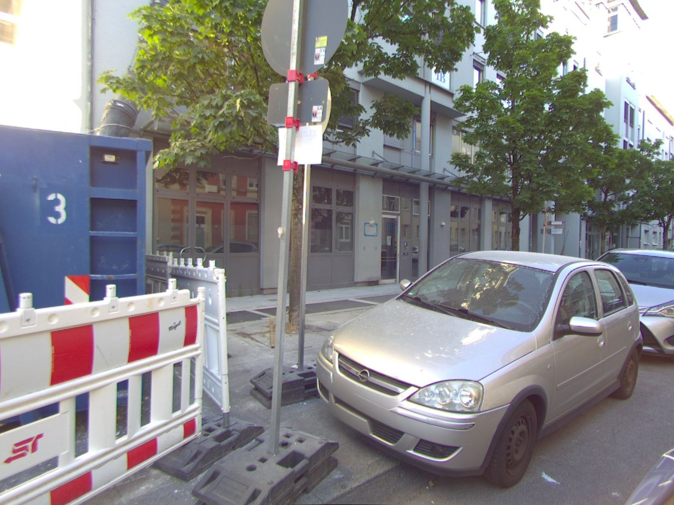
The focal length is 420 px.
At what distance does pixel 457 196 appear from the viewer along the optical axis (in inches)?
668

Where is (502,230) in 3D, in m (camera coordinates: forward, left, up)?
(22.32, -8.89, 1.13)

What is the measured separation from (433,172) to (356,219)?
9.98 feet

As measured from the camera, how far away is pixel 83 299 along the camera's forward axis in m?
2.96

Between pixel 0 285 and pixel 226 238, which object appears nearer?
pixel 0 285

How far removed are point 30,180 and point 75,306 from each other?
2.84 feet

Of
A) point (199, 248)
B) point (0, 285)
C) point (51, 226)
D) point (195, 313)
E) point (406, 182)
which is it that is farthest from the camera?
point (406, 182)

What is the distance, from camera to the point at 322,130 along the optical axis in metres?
2.40

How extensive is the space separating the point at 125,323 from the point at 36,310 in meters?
4.24

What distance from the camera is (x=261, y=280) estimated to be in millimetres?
10857

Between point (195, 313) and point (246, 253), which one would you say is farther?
point (246, 253)

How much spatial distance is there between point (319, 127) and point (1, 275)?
88.9 inches

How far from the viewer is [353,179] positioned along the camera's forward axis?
42.7 ft

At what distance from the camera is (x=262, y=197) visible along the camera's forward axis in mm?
10778

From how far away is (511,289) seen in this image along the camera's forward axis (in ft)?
11.6

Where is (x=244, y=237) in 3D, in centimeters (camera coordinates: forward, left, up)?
(1054, 233, 36)

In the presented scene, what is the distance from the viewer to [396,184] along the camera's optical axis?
47.3 feet

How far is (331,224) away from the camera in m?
12.5

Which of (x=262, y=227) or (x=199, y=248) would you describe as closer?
(x=199, y=248)

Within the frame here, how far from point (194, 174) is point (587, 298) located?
12282 mm

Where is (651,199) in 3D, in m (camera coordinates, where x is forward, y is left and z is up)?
(26.08, -19.82, 3.24)

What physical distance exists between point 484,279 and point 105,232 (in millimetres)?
3070

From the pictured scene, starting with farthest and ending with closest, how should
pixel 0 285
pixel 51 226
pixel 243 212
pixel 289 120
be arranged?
pixel 243 212, pixel 51 226, pixel 0 285, pixel 289 120
